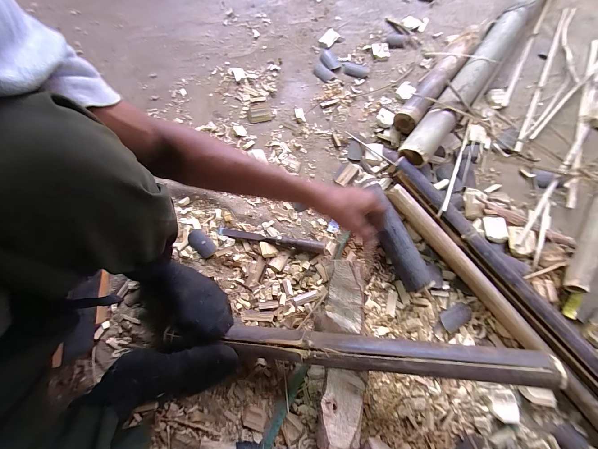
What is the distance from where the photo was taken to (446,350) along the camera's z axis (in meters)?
0.411

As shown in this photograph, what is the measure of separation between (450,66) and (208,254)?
2.550 feet

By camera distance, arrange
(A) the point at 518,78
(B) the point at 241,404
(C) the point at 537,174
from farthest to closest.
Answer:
1. (A) the point at 518,78
2. (C) the point at 537,174
3. (B) the point at 241,404

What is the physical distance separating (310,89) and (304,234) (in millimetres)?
415

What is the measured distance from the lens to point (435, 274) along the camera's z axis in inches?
21.32

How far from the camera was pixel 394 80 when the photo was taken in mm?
714

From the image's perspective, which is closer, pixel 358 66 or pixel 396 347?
pixel 396 347

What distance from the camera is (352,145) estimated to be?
652 millimetres

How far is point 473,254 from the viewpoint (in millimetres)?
519

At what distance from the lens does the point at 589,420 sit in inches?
18.41

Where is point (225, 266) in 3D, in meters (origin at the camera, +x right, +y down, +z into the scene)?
(-0.165, 0.093, 0.563)

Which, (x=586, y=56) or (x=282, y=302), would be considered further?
(x=586, y=56)

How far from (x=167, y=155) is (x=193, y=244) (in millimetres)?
270

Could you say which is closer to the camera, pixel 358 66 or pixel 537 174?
pixel 537 174

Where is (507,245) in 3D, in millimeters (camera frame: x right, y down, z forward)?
(468, 46, 570)

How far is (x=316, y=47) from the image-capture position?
0.741 m

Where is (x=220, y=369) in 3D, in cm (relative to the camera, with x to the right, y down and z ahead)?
(-14.2, 26.3, 45.8)

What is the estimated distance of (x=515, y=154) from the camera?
2.089ft

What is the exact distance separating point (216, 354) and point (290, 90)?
663 mm

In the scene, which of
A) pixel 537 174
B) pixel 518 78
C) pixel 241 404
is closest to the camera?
pixel 241 404

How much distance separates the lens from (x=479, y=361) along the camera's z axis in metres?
0.397

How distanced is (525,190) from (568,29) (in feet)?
1.903

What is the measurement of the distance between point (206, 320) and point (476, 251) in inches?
21.55
